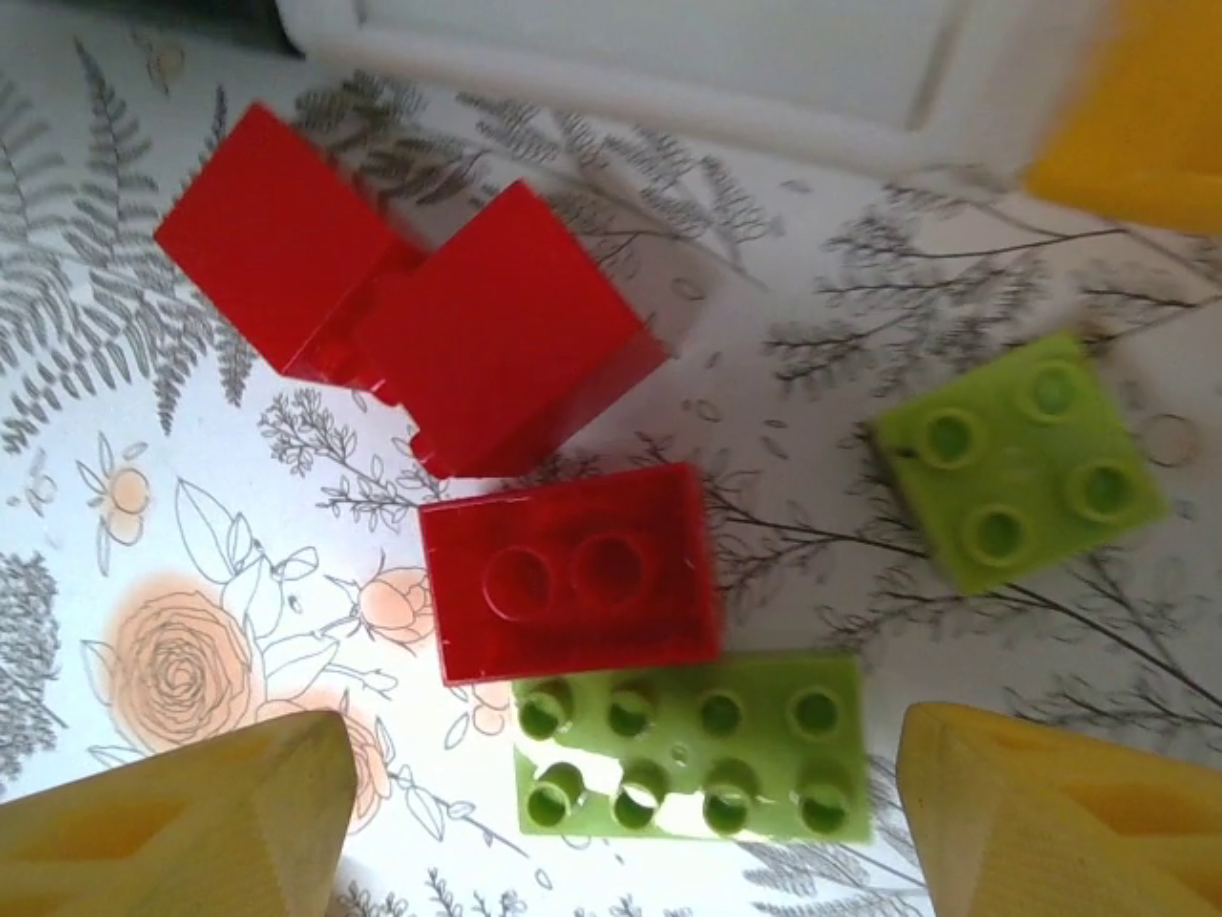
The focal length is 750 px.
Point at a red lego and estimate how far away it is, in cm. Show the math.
Position in the image: (583, 574)
Endpoints: (434, 600), (709, 559)
Size in the image = sqrt((709 - 434)**2 + (600 - 559)**2) = 278 px
Actual size ~ 4.8 cm
Depth = focal length * actual size / size in the image = 750 * 4.8 / 278 = 12.9 cm
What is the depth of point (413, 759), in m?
0.154
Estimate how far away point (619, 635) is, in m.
0.123
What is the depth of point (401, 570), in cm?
15.5
